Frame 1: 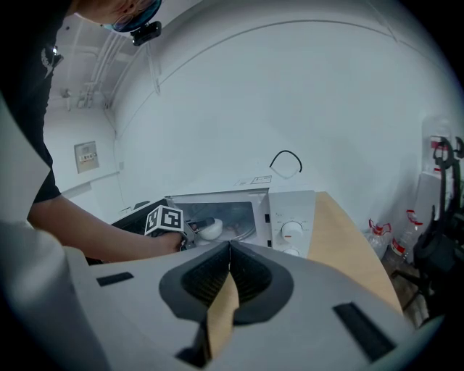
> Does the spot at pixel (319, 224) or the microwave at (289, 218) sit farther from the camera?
the spot at pixel (319, 224)
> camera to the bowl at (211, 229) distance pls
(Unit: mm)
about 330 millimeters
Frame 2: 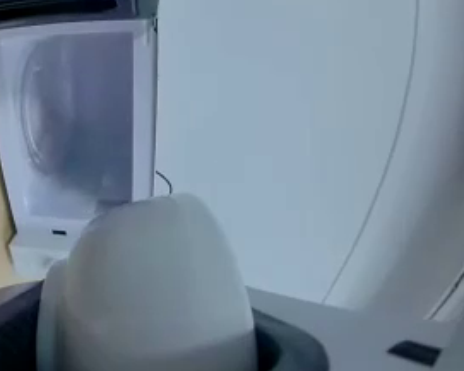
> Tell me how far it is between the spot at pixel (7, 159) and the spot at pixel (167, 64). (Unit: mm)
about 595 millimeters
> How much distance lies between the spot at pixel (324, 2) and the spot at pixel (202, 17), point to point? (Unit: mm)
about 425 millimeters
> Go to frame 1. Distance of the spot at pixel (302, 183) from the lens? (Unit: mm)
about 185 millimeters
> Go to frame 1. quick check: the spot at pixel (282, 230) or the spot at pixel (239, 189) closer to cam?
the spot at pixel (282, 230)
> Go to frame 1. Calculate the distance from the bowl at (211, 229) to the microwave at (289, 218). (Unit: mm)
about 242 millimeters
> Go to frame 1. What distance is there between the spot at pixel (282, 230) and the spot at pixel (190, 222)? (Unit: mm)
about 241 millimeters
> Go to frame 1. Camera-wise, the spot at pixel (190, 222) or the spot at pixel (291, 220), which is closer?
the spot at pixel (291, 220)
